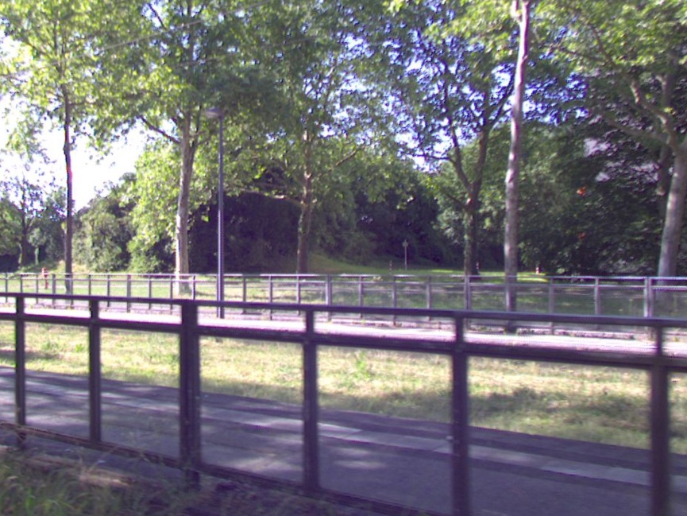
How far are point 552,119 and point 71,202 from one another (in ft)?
126

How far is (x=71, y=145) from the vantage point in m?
36.8

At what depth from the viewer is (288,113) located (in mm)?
31172

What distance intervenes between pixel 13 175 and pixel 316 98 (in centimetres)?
3215

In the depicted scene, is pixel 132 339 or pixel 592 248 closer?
pixel 132 339

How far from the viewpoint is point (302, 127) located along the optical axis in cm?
3522

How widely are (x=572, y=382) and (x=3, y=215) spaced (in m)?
61.3

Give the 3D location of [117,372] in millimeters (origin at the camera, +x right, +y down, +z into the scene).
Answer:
(-2974, 1470, 10129)

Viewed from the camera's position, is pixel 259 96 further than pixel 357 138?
No

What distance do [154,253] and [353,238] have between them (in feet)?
58.9

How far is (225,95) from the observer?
27.1 metres

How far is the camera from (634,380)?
10.6 metres

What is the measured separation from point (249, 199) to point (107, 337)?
34874 mm

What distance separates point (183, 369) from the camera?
34.7 feet

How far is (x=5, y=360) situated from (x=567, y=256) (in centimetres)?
2999

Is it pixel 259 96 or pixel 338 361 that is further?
pixel 259 96

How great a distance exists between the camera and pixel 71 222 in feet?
194

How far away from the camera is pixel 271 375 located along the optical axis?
10.2 m

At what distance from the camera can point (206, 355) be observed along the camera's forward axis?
40.2 feet

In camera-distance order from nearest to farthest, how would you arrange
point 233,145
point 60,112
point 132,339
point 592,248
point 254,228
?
point 132,339
point 60,112
point 592,248
point 233,145
point 254,228

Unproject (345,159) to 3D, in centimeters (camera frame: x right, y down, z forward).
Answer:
(-7, -532, 4476)

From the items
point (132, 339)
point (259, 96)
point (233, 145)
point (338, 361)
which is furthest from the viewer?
point (233, 145)

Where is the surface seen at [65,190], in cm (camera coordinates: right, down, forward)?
(-2136, -510, 5844)
